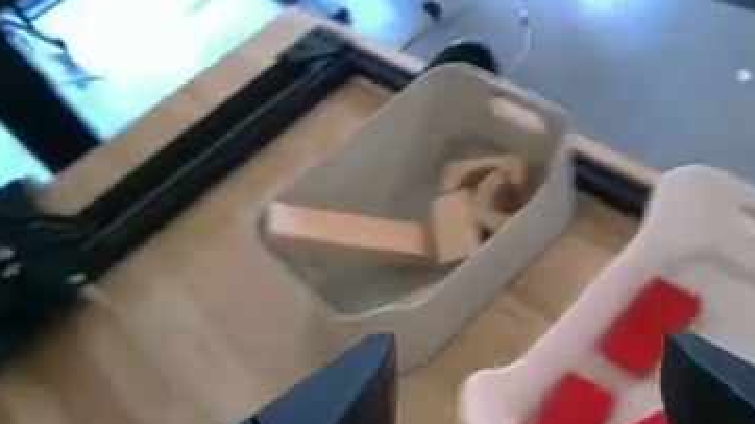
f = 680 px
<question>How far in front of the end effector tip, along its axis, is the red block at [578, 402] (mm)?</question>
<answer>234 millimeters ahead.</answer>
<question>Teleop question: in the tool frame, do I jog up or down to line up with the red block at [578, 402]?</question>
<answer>Shift down.</answer>
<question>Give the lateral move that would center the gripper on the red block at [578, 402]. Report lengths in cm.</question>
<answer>Maybe 4.8 centimeters right.</answer>
